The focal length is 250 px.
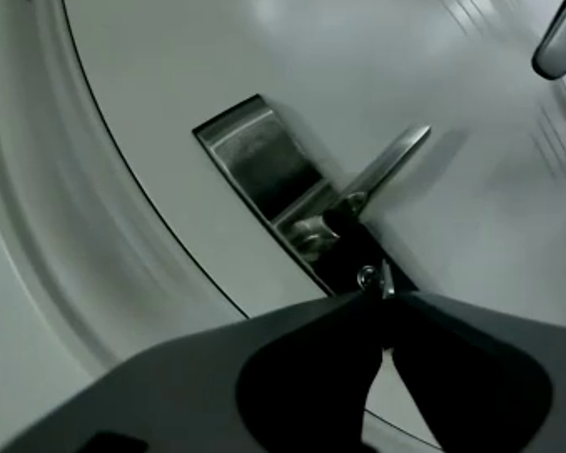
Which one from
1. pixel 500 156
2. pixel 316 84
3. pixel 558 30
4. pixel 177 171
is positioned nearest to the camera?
pixel 558 30

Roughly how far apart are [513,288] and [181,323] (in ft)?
1.401

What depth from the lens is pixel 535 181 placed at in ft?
1.037

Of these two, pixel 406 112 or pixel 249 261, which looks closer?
pixel 249 261

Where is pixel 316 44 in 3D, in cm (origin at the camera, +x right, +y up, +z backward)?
(2.5, 20.8, -24.6)

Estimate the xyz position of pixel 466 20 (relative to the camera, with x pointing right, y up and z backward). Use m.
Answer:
(0.352, 0.426, -0.311)

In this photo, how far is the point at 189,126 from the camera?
21.9 centimetres

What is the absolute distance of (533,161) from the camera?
1.051 feet

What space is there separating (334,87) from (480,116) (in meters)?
0.267

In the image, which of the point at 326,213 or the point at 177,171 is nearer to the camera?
the point at 326,213

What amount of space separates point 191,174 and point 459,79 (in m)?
0.411

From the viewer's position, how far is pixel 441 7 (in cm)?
29.6

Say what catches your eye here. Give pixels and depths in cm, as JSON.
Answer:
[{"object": "lock", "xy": [259, 162], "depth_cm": 22.1}]

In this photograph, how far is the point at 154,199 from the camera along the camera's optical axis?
8.35 inches

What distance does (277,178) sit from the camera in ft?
0.730

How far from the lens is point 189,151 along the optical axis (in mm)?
218

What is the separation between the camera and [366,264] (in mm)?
233

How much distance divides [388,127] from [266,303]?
0.737 ft
